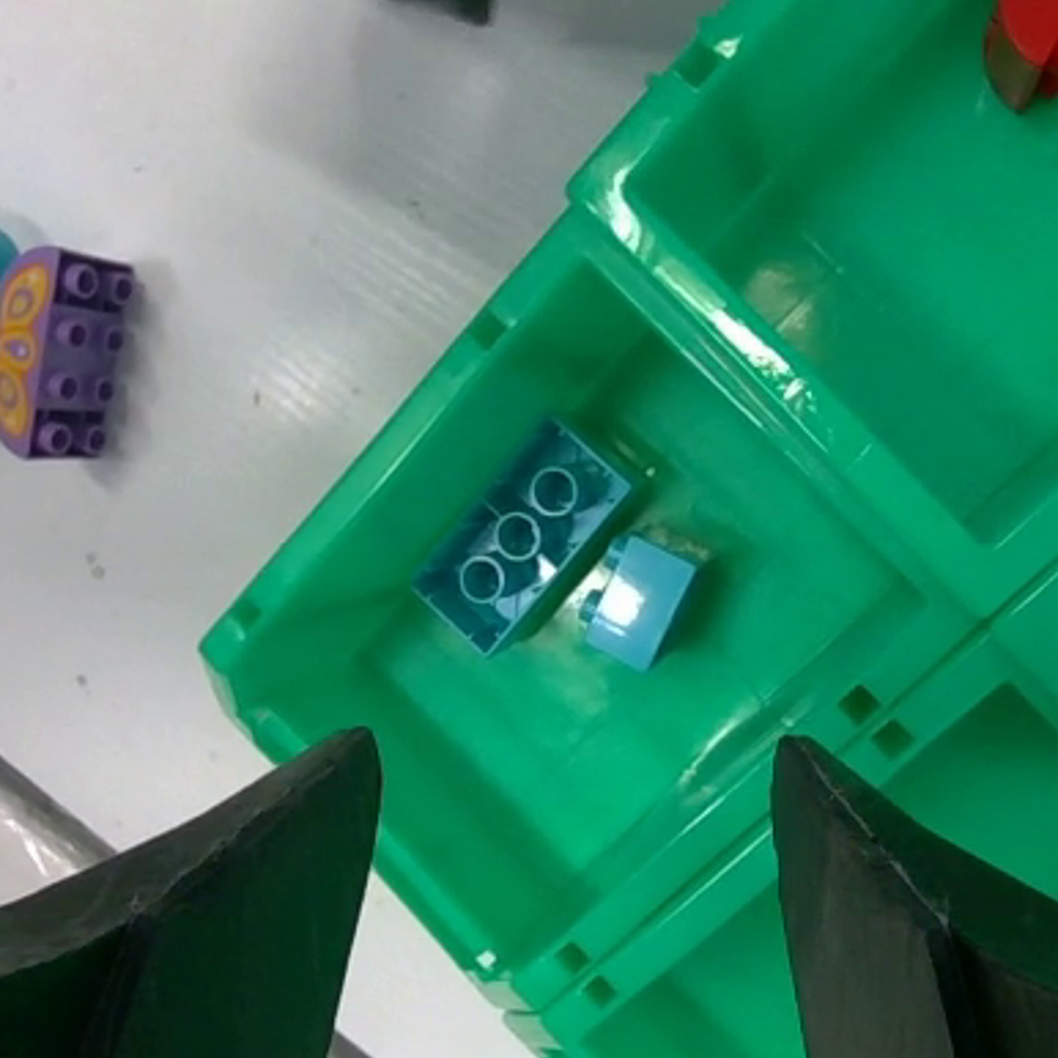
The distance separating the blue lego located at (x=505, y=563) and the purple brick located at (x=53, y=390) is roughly 5.9 inches.
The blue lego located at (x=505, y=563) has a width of 1.3 inches.
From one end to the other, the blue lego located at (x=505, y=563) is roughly 2.5 inches.
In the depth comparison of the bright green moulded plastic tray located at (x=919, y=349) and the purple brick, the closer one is the bright green moulded plastic tray.
